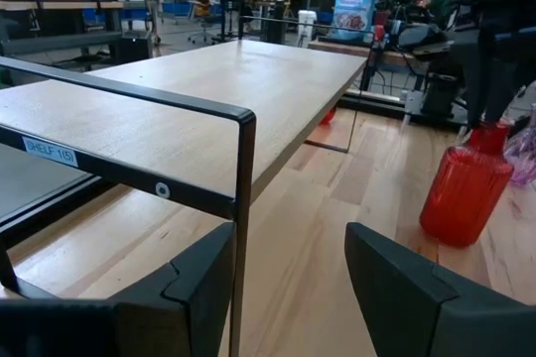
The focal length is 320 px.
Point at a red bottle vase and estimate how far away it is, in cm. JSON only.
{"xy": [474, 173], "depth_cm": 28.8}
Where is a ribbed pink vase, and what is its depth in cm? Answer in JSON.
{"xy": [527, 150], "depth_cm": 44.6}
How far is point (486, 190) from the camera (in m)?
0.29
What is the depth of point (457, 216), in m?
0.31
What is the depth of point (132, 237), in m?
0.31
